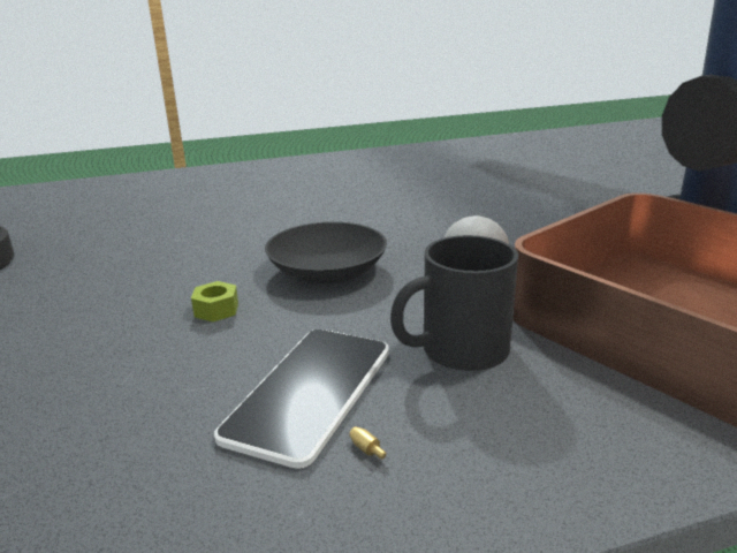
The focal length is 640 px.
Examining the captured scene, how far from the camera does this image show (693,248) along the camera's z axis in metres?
0.65

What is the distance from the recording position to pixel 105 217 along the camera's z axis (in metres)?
0.84

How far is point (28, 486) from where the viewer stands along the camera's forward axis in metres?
0.41

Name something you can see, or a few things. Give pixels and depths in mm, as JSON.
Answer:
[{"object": "plug", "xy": [366, 442], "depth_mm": 417}, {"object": "bowl", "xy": [326, 250], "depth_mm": 712}, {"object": "mug", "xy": [463, 302], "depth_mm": 481}, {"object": "nut", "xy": [212, 304], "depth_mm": 579}]

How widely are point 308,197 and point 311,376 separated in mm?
447

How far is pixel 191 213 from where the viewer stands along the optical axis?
0.85 metres

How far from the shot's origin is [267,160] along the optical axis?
3.513 feet

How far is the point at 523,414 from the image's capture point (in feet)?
1.50

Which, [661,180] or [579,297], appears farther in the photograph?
[661,180]

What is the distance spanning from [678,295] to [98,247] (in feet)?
2.07

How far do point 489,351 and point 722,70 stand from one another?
0.39 m

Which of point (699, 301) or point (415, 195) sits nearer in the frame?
point (699, 301)

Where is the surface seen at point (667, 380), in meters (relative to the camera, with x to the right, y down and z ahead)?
(0.219, 0.076, 0.469)

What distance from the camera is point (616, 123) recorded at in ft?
4.08

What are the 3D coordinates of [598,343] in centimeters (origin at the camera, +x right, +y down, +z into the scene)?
(18.2, 5.3, 50.7)

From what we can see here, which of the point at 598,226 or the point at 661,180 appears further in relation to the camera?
the point at 661,180

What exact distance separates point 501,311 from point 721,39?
0.38 meters

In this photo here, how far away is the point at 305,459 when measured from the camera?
1.346 ft
